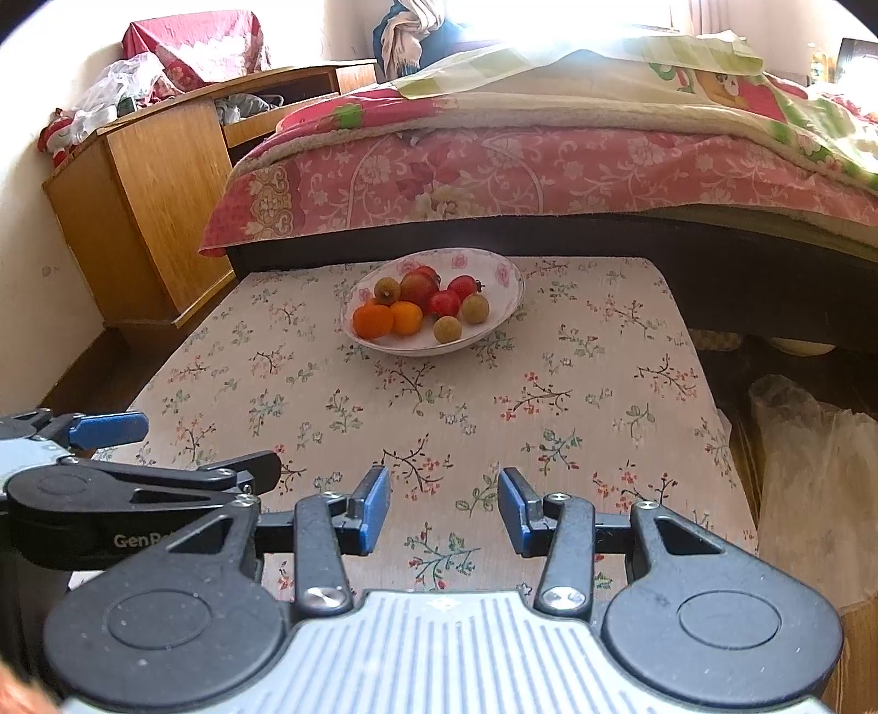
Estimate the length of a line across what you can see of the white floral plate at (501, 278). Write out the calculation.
Actual span ≈ 17.8 cm
Edge pixels: (340, 318), (524, 287)
Span in pixels = √((524 - 340)² + (318 - 287)²) = 187 px
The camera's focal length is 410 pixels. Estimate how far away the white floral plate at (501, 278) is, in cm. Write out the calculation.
Distance = focal length × actual span / span in pixels = 410 × 17.8 / 187 = 39.0 cm
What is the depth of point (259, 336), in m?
0.449
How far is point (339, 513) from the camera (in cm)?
9.8
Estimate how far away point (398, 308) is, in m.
0.378
